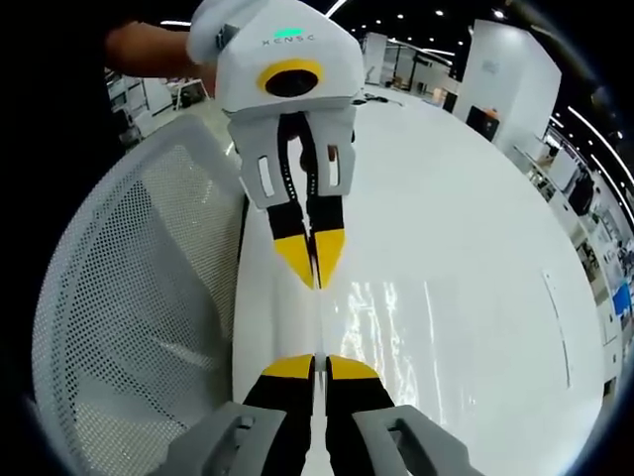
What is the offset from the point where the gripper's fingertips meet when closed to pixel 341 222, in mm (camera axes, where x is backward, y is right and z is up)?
(-20, 5, 78)

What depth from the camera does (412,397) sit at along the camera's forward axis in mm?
157

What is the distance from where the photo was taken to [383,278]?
0.771 feet

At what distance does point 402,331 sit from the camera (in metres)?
0.199

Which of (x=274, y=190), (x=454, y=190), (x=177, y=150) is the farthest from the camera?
(x=454, y=190)

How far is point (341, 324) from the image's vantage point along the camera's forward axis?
20.0 cm

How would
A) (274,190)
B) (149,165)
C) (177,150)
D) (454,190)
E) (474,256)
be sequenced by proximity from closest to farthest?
(274,190)
(149,165)
(177,150)
(474,256)
(454,190)

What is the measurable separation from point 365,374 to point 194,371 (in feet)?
0.528

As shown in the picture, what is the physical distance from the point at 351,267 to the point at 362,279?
0.063 feet

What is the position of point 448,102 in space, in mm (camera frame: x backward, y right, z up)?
(-2080, 1986, 2319)

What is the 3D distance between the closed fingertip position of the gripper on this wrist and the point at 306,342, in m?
0.070

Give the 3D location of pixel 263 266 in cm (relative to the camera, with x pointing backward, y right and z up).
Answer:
(-23.2, -6.2, -1.3)

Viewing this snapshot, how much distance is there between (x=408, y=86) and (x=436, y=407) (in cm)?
660.7

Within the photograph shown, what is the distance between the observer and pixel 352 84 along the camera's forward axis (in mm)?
85

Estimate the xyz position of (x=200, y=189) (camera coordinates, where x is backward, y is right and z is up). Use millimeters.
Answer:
(-228, -150, 83)

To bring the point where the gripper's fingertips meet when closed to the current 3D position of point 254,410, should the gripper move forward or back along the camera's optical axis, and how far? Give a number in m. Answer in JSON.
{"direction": "back", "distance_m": 0.076}

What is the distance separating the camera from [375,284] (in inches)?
9.04

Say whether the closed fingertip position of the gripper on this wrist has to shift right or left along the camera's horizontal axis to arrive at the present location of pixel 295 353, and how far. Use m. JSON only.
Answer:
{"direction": "left", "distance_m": 0.032}

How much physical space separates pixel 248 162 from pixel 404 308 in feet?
0.683

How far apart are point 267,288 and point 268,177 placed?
0.125 m

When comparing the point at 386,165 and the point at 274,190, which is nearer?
the point at 274,190

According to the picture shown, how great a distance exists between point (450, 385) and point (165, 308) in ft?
0.978

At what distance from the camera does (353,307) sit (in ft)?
0.695

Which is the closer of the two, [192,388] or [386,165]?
[192,388]

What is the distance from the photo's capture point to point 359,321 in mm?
203

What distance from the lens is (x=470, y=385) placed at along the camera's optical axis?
0.158 m

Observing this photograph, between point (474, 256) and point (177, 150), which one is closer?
point (177, 150)
